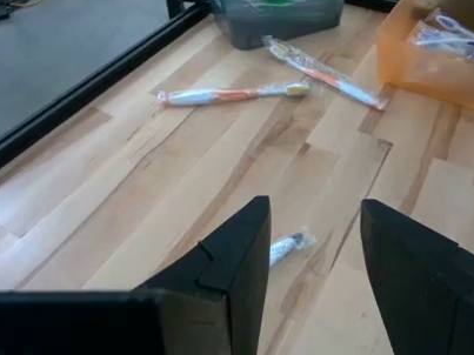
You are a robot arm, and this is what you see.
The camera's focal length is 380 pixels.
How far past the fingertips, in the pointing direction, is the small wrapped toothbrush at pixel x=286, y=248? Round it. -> 0.18 metres
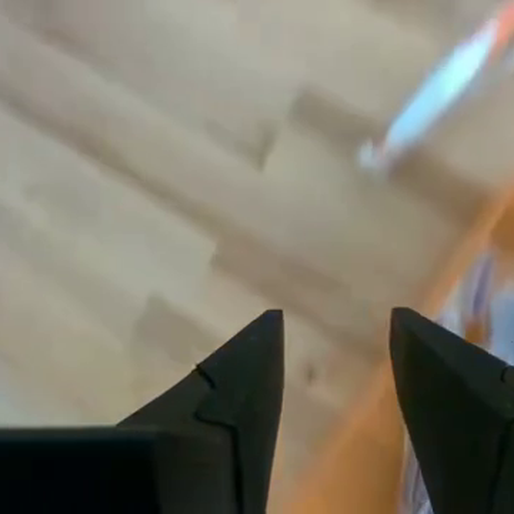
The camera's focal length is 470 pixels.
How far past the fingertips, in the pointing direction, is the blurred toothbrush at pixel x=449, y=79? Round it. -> 0.12 metres
